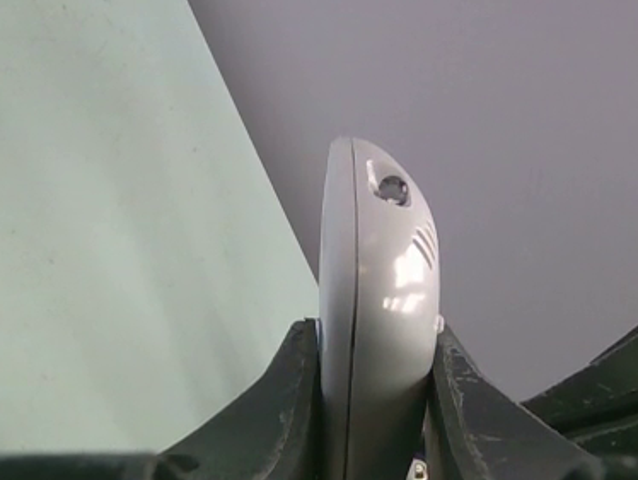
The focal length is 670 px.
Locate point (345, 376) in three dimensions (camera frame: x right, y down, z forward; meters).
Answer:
(0.004, 0.022, 0.107)

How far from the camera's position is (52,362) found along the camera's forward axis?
1.528 ft

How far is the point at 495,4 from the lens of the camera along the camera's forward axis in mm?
787

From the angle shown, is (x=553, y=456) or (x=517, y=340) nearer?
(x=553, y=456)

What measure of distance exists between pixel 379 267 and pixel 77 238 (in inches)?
18.65

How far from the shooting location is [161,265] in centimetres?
60.8

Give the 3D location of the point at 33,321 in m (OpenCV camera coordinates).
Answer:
(-0.191, 0.055, 0.467)

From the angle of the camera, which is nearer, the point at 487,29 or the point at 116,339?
the point at 116,339

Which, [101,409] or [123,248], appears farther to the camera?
[123,248]

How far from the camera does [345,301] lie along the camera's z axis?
0.10 metres

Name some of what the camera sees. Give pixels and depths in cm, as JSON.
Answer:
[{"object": "white remote control", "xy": [374, 289], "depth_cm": 10.4}]

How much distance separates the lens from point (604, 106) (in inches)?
29.70

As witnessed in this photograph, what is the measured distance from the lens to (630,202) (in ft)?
2.48

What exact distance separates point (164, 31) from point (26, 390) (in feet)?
1.57

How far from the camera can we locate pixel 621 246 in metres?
0.77

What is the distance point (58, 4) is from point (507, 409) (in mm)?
647

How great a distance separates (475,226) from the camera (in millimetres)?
832

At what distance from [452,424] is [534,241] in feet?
2.48
